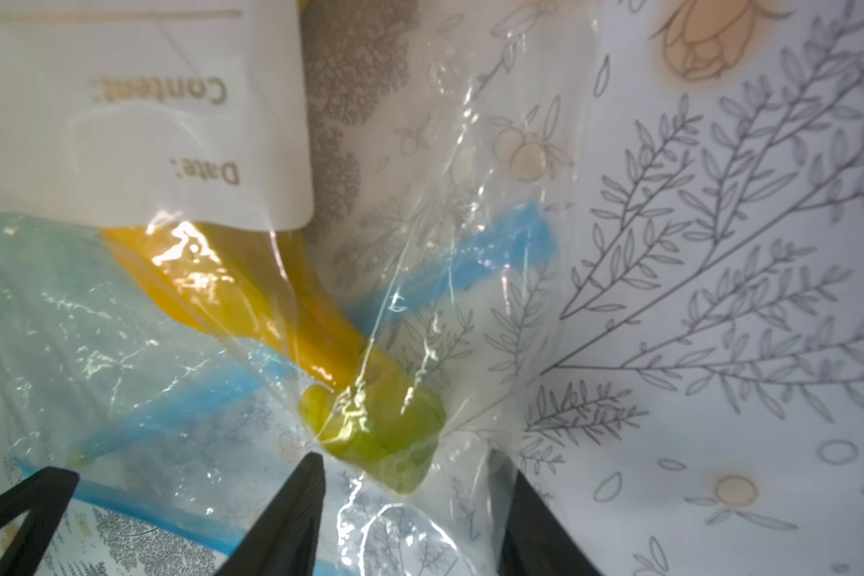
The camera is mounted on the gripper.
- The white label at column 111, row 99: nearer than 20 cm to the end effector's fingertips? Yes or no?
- Yes.
